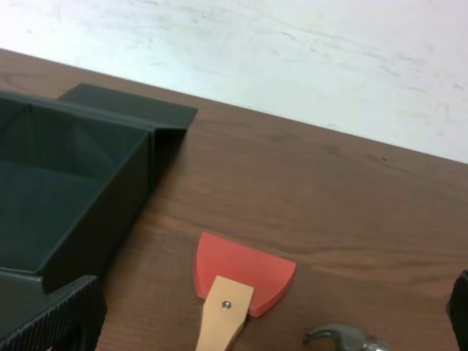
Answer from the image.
Counting pixel rows from the top of the image, which of the orange-bladed scraper at x=244, y=276 or the small hammer at x=353, y=345 has the higher row index?
Answer: the small hammer
Rejecting the object shown lower in the frame, which of the orange-bladed scraper at x=244, y=276 or the small hammer at x=353, y=345 would be chosen?
Answer: the orange-bladed scraper
Which word wrongly describes where the small hammer at x=353, y=345 is relative to the orange-bladed scraper at x=244, y=276, right or left?
Answer: left
